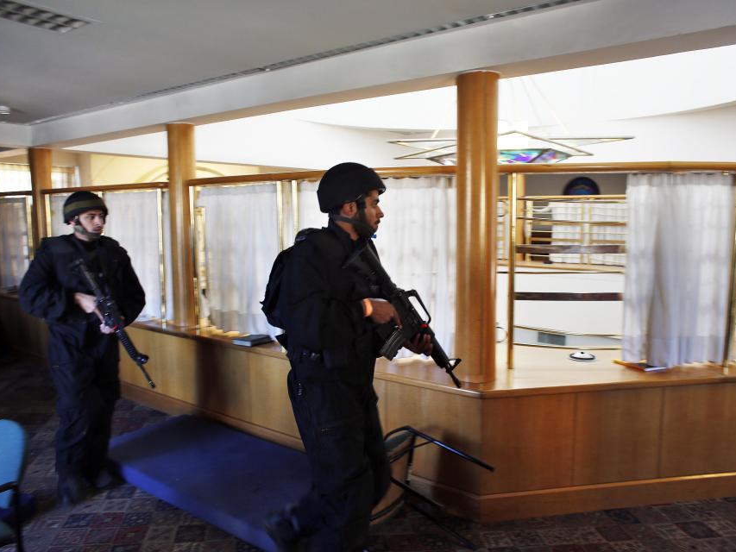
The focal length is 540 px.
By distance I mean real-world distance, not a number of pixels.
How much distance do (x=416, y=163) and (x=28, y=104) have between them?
850 cm

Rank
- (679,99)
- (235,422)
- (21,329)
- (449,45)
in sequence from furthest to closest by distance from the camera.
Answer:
(679,99) → (21,329) → (235,422) → (449,45)

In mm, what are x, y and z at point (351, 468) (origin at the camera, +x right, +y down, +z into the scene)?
(-67, 788, 2191)

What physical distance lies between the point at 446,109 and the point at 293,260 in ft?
26.2

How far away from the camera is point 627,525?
2.95 metres

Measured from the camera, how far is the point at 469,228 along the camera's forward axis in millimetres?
3030

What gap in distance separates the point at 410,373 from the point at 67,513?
7.18 ft

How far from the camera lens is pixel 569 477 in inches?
122

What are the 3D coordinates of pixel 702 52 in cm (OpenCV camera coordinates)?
(486, -325, 783)

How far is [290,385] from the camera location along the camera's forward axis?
235cm

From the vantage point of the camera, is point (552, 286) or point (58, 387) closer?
point (58, 387)

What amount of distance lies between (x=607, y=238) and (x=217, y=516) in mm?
8811

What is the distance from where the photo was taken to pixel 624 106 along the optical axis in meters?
9.16

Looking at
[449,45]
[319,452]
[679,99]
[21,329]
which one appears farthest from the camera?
[679,99]

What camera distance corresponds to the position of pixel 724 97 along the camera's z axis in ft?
26.0

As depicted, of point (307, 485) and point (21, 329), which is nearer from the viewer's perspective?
point (307, 485)

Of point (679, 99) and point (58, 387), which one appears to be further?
point (679, 99)

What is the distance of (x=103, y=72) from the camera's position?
3826 mm

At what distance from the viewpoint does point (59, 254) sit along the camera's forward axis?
3195 mm

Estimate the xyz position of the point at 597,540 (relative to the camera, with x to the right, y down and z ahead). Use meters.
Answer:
(1.20, 1.38, 2.82)

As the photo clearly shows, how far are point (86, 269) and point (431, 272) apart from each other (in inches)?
82.2

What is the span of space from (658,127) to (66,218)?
9.54 metres

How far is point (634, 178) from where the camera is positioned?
3.16 metres
